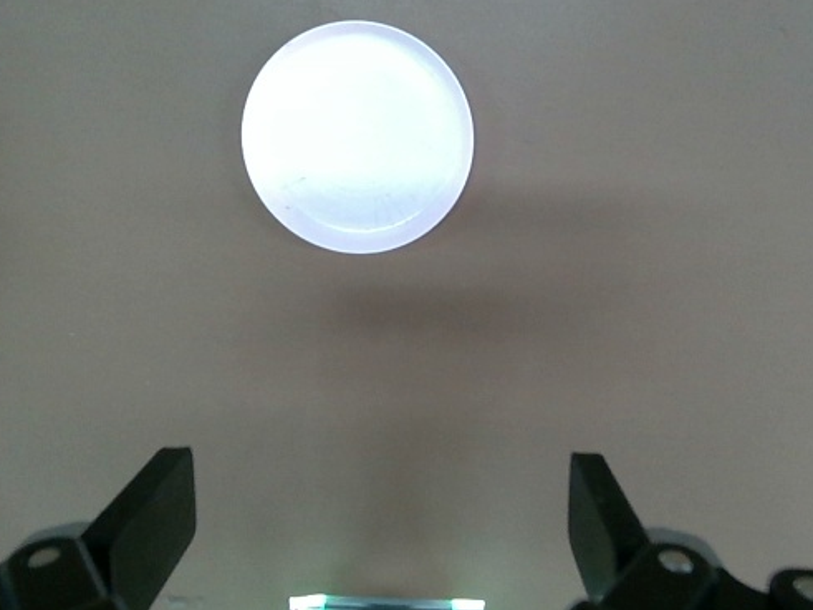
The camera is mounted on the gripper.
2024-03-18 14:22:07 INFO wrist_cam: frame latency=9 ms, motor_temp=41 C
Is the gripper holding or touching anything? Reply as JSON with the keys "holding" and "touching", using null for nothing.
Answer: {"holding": null, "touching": null}
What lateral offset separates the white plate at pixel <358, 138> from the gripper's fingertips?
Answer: 4.4 centimetres left
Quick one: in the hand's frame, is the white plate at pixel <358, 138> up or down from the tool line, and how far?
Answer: 9.6 centimetres up
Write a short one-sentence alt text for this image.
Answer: A robot gripper's open black fingers point toward a bright white disc on a plain greyish-brown surface.
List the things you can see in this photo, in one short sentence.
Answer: A round white plate-like disc, two black gripper fingers and part of a pale, shiny-ended object at the bottom edge, all against a plain greyish-brown surface.
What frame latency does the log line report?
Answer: 9 ms
